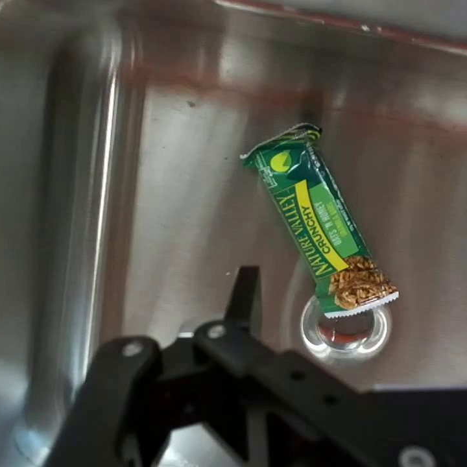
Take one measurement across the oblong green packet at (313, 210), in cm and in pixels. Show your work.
Actual size ≈ 13.2 cm
Endpoints: (276, 135), (364, 310)
Size in pixels = √((364 − 276)² + (310 − 135)²) = 196 px
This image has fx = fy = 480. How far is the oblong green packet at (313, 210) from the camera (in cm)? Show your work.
Distance = focal length × actual size / size in pixels = 480 × 13.2 / 196 = 32.3 cm
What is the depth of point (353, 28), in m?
0.202
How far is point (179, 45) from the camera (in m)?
0.291
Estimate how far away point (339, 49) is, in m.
0.302
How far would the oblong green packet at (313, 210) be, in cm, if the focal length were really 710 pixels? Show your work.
Distance = focal length × actual size / size in pixels = 710 × 13.2 / 196 = 47.8 cm
